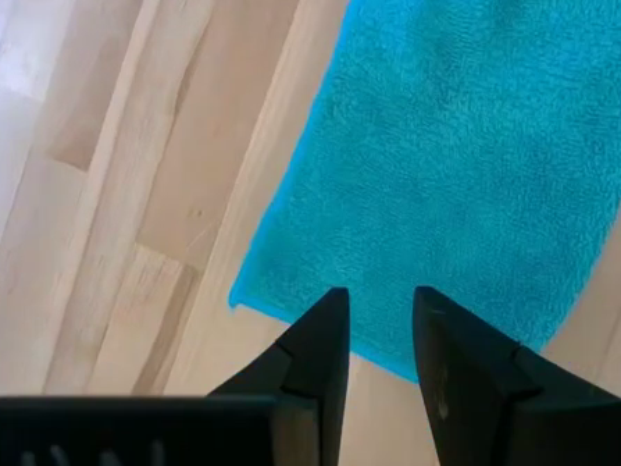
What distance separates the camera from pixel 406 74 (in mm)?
206

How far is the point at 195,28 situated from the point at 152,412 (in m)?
0.252

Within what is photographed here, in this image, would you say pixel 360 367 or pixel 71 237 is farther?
pixel 71 237

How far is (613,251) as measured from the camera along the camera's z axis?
0.582 feet

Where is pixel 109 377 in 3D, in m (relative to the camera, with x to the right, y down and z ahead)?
(-0.113, 0.081, 0.258)

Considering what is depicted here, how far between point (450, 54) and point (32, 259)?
0.263 metres

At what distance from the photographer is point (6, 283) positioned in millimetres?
287

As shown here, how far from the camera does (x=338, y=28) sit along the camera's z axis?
22.1 cm

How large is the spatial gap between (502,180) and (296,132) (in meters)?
0.101

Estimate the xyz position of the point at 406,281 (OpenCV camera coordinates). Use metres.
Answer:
(0.044, 0.022, 0.204)

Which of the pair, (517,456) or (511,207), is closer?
(517,456)

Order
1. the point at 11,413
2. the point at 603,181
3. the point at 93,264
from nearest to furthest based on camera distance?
1. the point at 11,413
2. the point at 603,181
3. the point at 93,264

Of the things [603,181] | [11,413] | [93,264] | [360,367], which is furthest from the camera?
[93,264]

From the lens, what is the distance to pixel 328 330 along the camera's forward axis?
0.268 feet

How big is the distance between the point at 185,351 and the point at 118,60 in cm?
16.9

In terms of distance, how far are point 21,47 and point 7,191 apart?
90mm

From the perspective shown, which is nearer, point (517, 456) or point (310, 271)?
point (517, 456)

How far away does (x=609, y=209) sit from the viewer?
0.177 meters

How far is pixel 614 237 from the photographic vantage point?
177mm

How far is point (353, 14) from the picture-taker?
0.709 ft

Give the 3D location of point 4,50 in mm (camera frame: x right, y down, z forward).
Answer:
(-192, -115, 295)

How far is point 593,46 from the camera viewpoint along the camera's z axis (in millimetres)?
181

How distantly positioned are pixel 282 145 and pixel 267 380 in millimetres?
177
